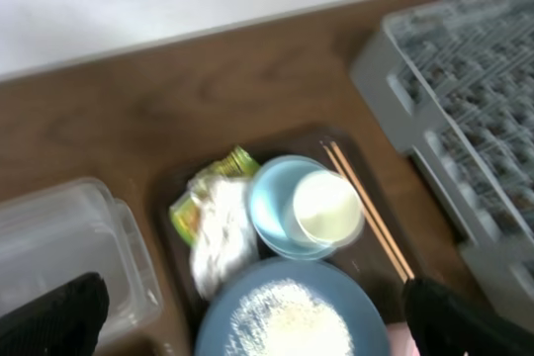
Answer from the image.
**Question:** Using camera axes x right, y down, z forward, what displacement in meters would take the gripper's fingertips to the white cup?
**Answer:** [0.074, 0.007, 0.247]

